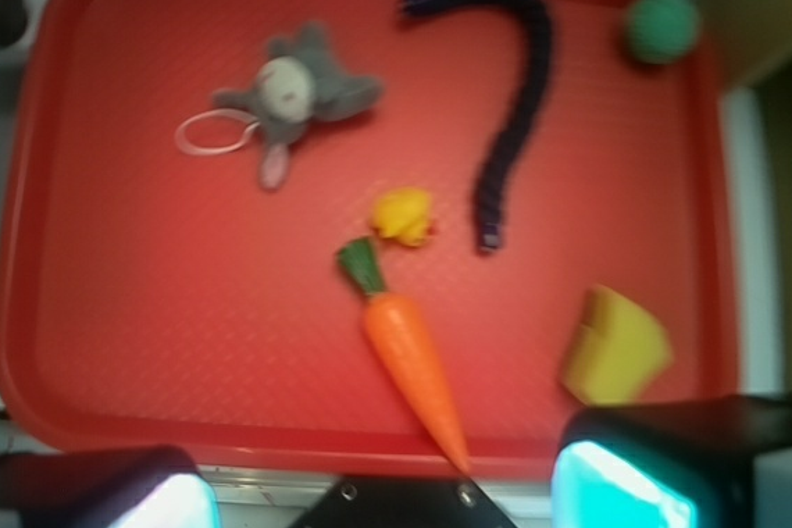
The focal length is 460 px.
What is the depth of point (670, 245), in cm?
25.7
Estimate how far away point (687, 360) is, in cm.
25.0
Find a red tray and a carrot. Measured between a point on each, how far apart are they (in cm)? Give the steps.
Red tray: at (177, 307), depth ≈ 24.4 cm
Carrot: at (395, 328), depth ≈ 22.6 cm
Offset in the image plane ≈ 11.8 cm
Depth offset = 24.4 - 22.6 = 1.8 cm
Distance = √(offset in the image plane² + depth offset²) = √(11.8² + 1.8²) = 11.9 cm
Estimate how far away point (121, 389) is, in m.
0.238
